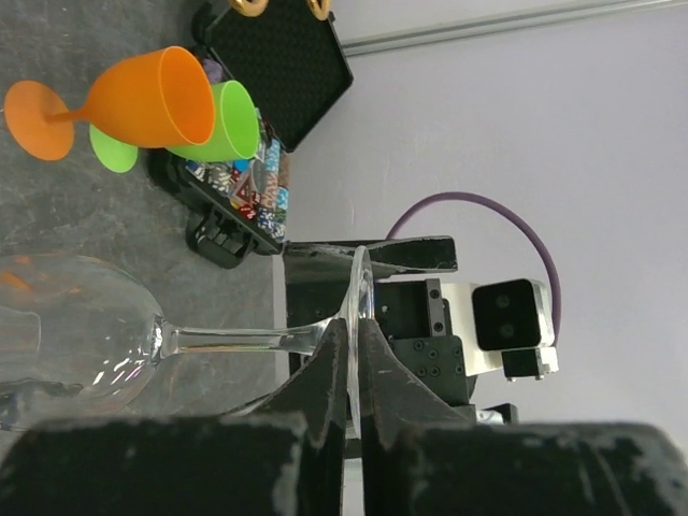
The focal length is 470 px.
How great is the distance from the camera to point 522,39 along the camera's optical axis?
36.05 inches

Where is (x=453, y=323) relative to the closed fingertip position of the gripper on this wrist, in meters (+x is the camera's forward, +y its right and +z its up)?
(0.141, 0.064, -0.022)

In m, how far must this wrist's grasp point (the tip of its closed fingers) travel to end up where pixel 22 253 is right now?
0.42

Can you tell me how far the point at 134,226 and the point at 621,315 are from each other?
0.81 metres

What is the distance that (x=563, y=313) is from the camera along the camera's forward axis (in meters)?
0.85

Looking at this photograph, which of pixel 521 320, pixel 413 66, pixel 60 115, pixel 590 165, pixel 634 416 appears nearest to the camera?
pixel 521 320

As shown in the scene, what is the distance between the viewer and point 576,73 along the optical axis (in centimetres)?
88.1

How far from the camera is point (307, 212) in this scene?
3.281ft

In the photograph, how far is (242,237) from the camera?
0.77 m

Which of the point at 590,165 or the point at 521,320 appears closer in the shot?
the point at 521,320

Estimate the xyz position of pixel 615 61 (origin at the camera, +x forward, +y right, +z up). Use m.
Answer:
(0.864, 0.521, 0.377)

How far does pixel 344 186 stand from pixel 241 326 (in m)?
0.36

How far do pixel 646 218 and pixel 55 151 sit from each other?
0.91 m

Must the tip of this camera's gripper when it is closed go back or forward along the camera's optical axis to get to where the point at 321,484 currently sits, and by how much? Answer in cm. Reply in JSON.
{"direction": "back", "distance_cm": 9.7}

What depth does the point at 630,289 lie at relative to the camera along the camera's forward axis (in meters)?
0.82

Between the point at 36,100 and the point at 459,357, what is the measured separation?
0.46 m

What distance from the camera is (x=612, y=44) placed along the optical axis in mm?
868

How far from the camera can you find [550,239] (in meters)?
0.86

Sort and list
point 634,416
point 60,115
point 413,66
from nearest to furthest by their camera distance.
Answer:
point 60,115 → point 634,416 → point 413,66

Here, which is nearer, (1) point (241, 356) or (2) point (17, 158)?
(2) point (17, 158)

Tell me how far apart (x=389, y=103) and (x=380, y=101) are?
0.86 inches

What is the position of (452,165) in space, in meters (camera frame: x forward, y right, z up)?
(0.930, 0.218, 0.188)

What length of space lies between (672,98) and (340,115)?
642 mm

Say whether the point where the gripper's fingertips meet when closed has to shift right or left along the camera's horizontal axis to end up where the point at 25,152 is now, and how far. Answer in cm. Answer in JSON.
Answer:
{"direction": "left", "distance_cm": 30.2}

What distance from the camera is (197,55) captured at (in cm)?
63.9

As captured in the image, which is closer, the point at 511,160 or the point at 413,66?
the point at 511,160

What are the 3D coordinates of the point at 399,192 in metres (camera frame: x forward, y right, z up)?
(0.953, 0.114, 0.134)
